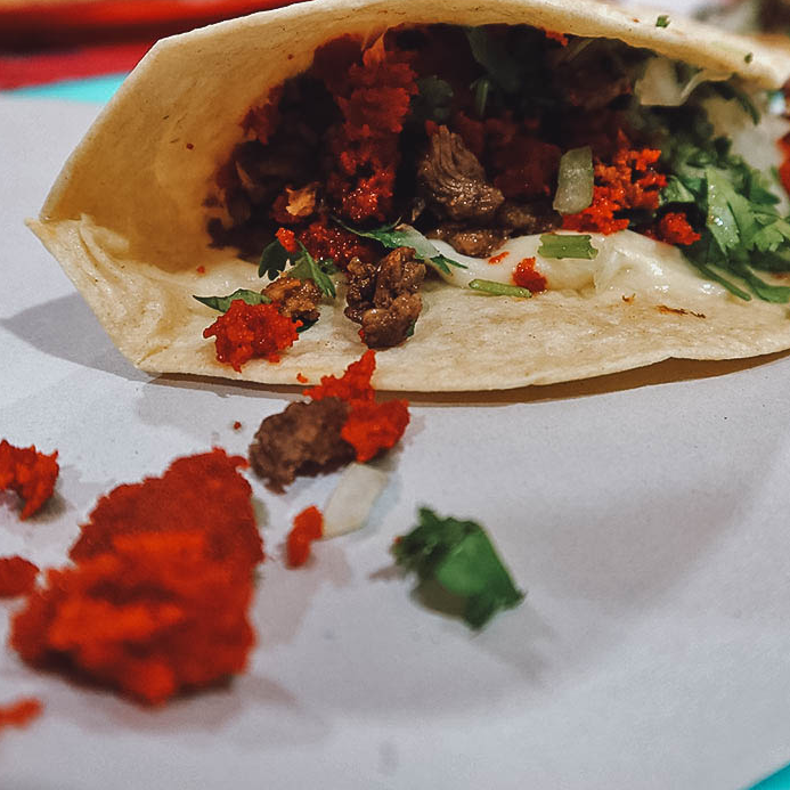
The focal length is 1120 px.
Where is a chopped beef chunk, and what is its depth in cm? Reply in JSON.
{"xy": [300, 441], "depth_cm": 16.3}
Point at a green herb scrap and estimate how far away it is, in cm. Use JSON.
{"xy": [457, 568], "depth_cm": 14.7}
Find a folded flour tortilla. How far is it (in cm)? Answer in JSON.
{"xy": [461, 335], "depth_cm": 19.2}
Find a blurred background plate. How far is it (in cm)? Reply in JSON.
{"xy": [34, 7], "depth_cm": 40.2}
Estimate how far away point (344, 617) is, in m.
0.146
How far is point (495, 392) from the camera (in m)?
0.185
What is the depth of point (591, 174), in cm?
21.6
